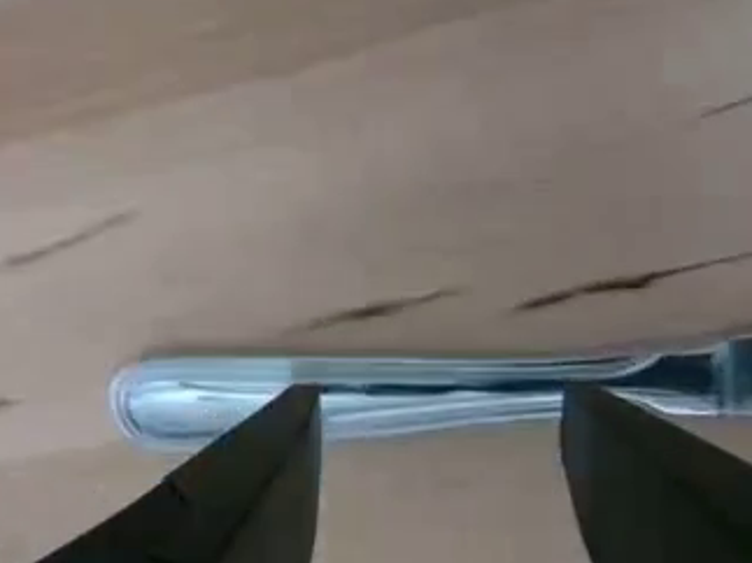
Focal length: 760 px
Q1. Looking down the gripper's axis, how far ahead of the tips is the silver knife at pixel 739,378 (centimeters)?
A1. It's 1.9 centimetres.

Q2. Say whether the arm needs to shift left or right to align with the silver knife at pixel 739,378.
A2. I'm going with right.

